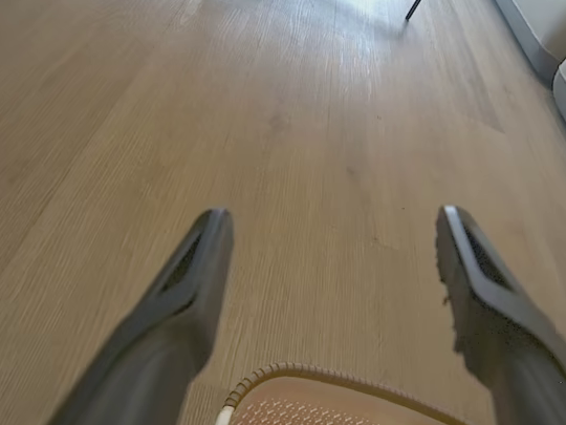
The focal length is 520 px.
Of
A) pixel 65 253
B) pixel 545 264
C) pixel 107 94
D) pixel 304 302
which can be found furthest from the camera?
pixel 545 264

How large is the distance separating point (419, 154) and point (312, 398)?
2.372 ft

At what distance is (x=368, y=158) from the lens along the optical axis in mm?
1021

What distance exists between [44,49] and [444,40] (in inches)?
48.43

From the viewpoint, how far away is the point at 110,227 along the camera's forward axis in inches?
27.86

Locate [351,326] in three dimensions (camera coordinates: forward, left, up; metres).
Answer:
(0.736, -0.097, -0.160)

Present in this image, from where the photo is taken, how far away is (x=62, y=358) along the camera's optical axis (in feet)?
1.907

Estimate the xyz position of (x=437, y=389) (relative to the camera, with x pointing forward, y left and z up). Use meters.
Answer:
(0.715, -0.214, -0.245)

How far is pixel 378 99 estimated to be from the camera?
3.921 ft

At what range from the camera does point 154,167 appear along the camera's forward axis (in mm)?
803

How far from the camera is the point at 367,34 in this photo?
4.667ft

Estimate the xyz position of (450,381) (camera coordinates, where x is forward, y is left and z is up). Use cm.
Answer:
(73.0, -23.7, -24.0)

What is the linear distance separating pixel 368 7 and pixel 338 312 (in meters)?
1.150

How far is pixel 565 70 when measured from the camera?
1542mm

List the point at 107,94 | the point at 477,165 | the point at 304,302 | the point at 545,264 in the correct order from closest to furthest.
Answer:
1. the point at 304,302
2. the point at 107,94
3. the point at 545,264
4. the point at 477,165

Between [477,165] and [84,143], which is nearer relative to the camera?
[84,143]

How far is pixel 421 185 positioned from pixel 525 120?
660 millimetres

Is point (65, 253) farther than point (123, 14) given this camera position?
No

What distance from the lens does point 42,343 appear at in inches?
23.04

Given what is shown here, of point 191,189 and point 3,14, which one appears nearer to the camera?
point 191,189

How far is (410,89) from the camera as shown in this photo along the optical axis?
50.58 inches

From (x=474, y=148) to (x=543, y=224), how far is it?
247mm

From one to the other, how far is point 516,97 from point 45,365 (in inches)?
58.19
